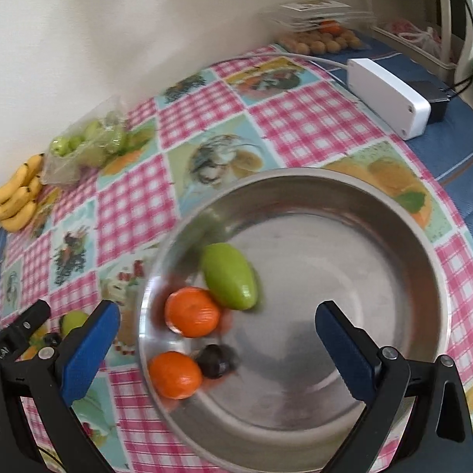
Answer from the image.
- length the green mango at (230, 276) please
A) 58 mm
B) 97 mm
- A) 58 mm
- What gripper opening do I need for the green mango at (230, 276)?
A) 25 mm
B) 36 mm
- B) 36 mm
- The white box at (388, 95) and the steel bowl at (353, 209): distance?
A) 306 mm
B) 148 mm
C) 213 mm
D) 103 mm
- B) 148 mm
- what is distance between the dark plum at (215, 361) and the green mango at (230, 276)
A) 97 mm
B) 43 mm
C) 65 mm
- C) 65 mm
